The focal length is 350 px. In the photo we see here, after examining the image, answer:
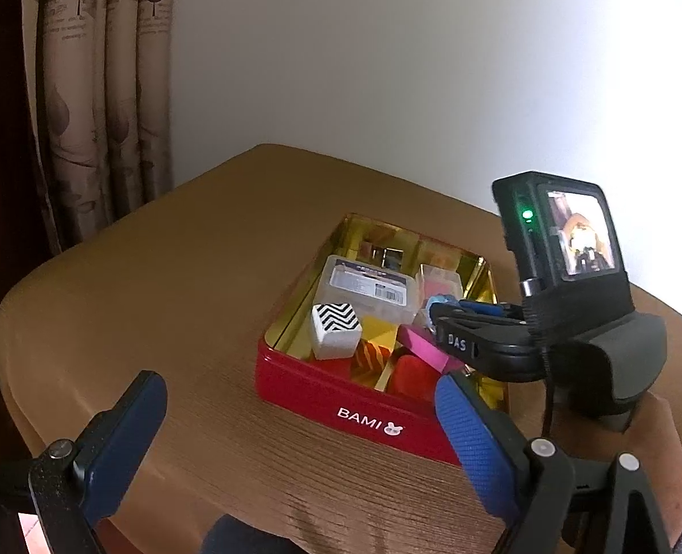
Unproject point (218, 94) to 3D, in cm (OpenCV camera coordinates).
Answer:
(-27.4, -42.5, 70.2)

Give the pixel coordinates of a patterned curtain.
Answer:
[98,77]

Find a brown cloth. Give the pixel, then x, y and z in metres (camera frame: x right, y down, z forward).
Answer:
(167, 300), at (-0.162, 0.022, 0.302)

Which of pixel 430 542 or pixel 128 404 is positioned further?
pixel 430 542

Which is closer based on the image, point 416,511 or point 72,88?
point 416,511

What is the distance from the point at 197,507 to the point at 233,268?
0.789 feet

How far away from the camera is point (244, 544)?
178 mm

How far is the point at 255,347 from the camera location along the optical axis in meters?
0.28

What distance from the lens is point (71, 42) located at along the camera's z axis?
37.4 cm

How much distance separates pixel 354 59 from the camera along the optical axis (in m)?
0.59

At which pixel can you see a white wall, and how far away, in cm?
(419, 31), 52.7 cm

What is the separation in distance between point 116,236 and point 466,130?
2.007 feet

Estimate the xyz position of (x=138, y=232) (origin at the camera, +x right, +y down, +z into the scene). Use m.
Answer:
(-0.243, -0.054, 0.376)

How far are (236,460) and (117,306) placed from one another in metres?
0.18

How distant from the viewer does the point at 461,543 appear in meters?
0.18

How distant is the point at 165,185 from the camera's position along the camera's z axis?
33.66 inches

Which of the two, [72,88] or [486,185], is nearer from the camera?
[72,88]

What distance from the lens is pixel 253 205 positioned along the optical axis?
0.48 m

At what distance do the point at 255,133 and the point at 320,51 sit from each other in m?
0.24

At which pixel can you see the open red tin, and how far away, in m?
(333, 403), 0.224 m

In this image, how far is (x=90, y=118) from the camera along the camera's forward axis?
50.3 centimetres
